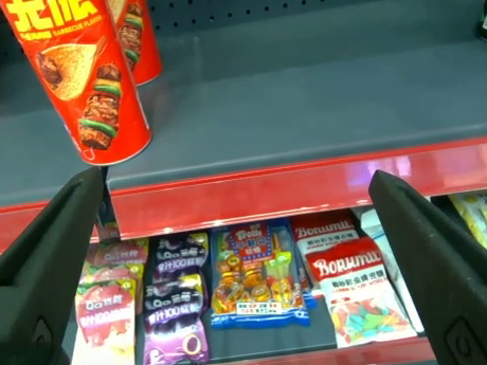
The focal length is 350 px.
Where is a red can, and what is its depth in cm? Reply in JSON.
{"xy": [91, 73], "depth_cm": 22.5}
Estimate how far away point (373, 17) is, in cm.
41.7
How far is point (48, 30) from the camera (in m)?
0.205
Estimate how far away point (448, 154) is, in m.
0.243
